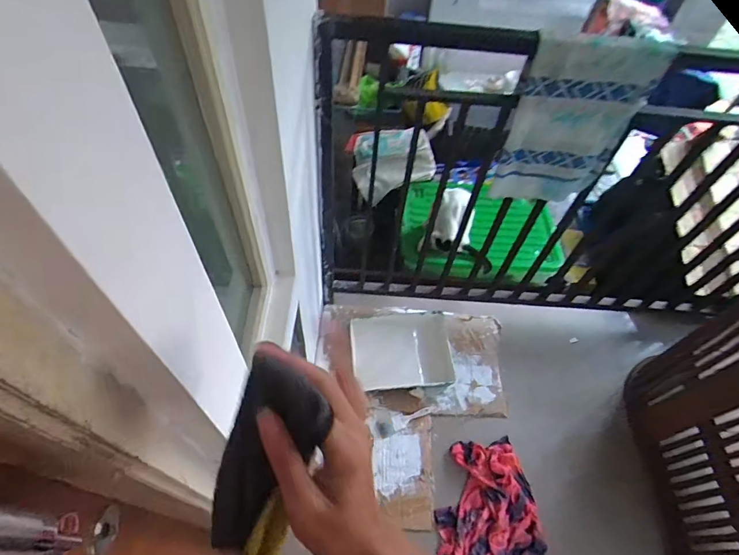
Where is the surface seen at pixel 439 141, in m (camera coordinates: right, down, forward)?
(0.343, -0.669, 2.085)

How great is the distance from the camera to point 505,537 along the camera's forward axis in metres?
1.221

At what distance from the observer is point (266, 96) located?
56.3cm

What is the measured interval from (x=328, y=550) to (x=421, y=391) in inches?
49.58

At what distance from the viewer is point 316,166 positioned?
3.403ft

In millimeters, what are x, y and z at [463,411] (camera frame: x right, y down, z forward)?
(324, 463, 1470)

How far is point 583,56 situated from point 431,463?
1.194 m

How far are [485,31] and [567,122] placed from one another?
26.5 cm

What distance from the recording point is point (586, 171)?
104.6 cm

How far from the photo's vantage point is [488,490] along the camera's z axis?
1301 millimetres

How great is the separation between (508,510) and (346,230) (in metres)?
1.206

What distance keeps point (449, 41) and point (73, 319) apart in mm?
987

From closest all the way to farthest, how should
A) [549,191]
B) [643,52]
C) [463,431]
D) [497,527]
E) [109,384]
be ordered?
[109,384]
[643,52]
[549,191]
[497,527]
[463,431]

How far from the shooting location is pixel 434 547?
122.2 centimetres

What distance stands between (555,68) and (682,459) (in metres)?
1.198

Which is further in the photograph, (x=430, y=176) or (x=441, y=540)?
(x=430, y=176)

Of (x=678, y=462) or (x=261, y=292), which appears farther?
(x=678, y=462)

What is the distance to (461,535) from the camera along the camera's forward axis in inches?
48.11

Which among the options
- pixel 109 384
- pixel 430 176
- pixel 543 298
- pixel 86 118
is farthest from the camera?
pixel 430 176

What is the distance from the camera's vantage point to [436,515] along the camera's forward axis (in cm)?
127.3

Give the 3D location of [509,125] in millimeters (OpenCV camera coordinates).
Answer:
(313, -342, 952)

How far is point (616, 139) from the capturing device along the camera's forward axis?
949 millimetres

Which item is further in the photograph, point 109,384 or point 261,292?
point 261,292
